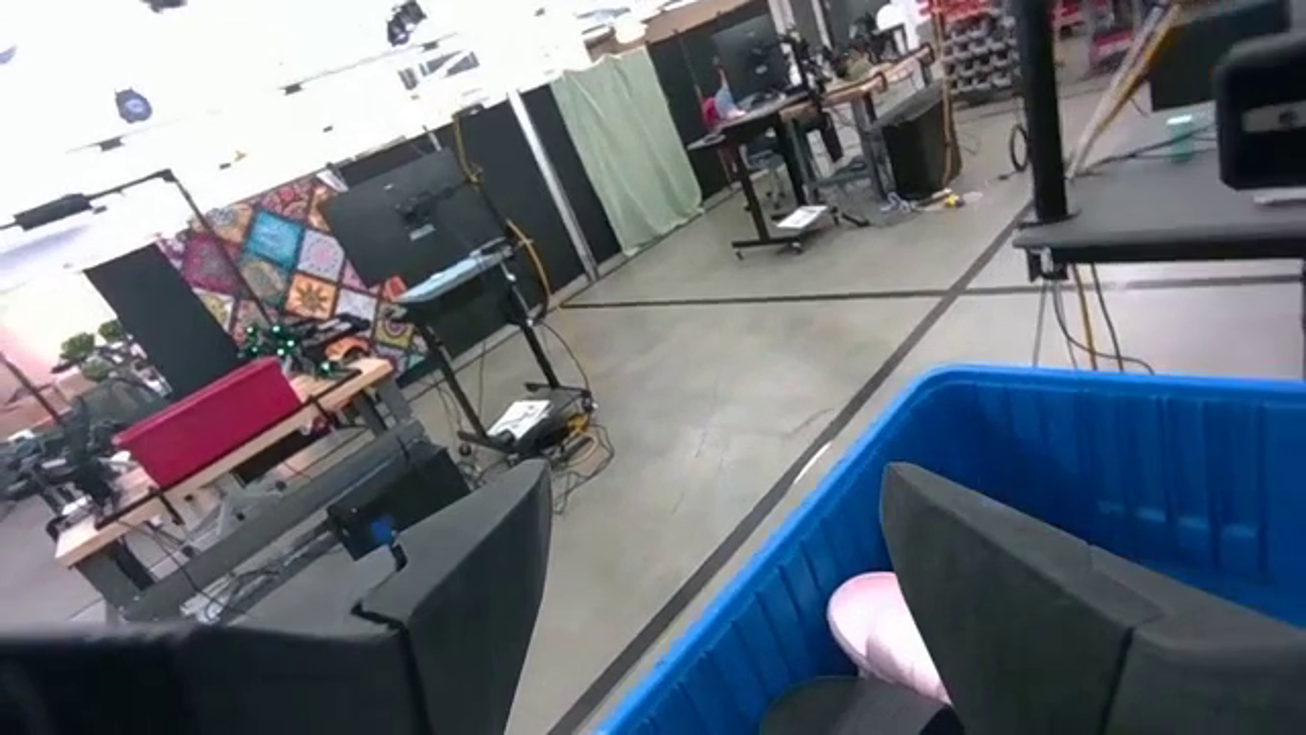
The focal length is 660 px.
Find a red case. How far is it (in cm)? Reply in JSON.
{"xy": [225, 415], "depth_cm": 237.2}
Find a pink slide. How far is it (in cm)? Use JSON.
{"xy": [872, 625], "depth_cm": 54.5}
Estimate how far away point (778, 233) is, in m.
4.46
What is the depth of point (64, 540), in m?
2.21
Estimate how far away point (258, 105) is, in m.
4.16
